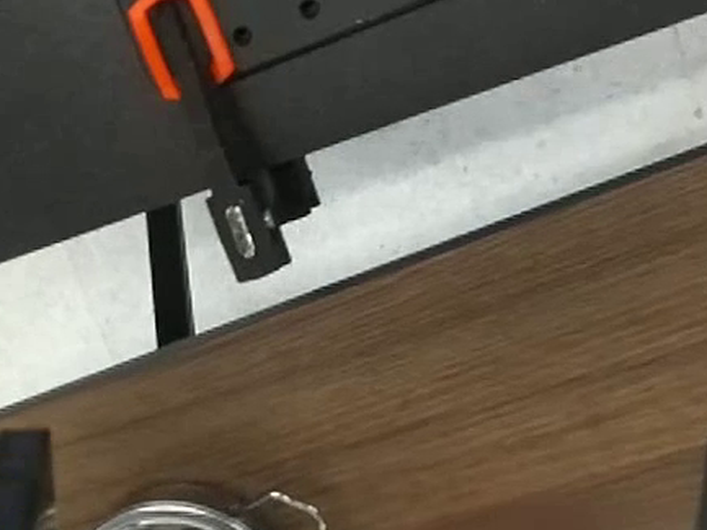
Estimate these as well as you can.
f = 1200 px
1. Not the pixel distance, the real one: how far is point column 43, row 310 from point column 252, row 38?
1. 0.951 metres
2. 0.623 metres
1. 0.951 metres
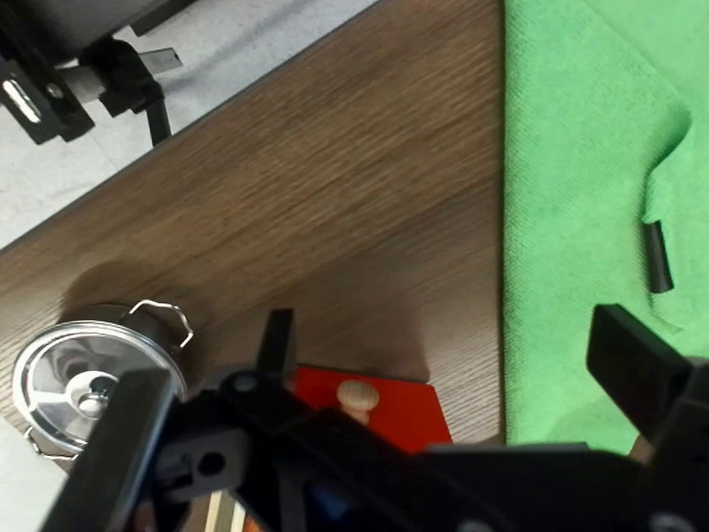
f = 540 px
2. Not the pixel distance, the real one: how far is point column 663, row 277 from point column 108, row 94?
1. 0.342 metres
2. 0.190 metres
1. 0.342 metres
